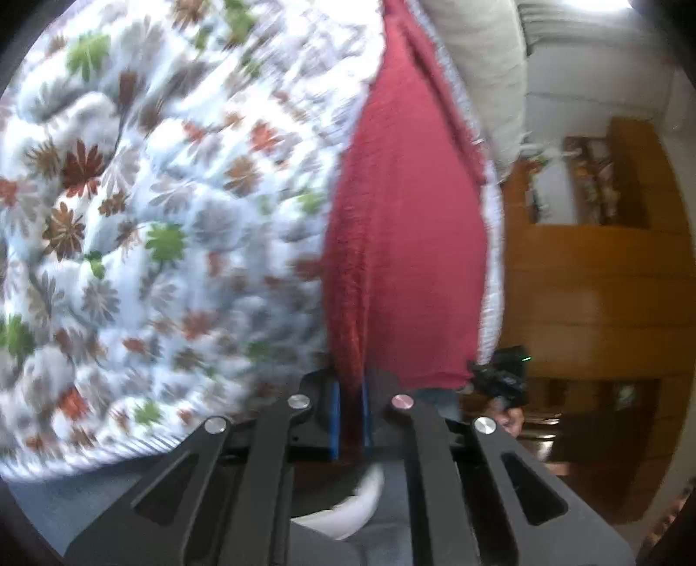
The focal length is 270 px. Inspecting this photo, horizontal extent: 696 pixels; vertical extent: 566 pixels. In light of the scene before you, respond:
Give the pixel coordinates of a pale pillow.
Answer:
[483,65]

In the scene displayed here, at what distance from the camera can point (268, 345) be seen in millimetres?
101

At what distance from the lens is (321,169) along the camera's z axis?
0.11 meters

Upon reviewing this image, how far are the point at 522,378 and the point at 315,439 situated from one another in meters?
0.50

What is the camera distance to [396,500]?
0.31 meters

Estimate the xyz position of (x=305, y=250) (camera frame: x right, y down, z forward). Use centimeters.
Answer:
(-1.8, -1.5, 10.7)

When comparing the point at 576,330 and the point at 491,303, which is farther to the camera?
the point at 576,330

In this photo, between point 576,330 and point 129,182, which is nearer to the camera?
point 129,182

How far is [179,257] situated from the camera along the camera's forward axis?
0.06 meters

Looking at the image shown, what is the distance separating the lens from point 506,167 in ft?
3.21

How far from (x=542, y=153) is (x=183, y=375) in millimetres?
3375

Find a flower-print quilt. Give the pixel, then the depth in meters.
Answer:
[152, 226], 0.055 meters

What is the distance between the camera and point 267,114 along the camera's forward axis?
0.255ft

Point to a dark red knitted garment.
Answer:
[413, 243]

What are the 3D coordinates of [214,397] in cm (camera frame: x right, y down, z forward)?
(-5.2, 4.2, 8.7)

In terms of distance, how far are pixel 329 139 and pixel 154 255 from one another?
0.09 meters

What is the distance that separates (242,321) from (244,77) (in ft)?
0.28

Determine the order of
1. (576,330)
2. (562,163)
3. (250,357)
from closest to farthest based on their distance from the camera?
(250,357)
(576,330)
(562,163)

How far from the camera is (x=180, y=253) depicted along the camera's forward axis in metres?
0.07

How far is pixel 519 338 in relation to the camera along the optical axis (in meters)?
1.66
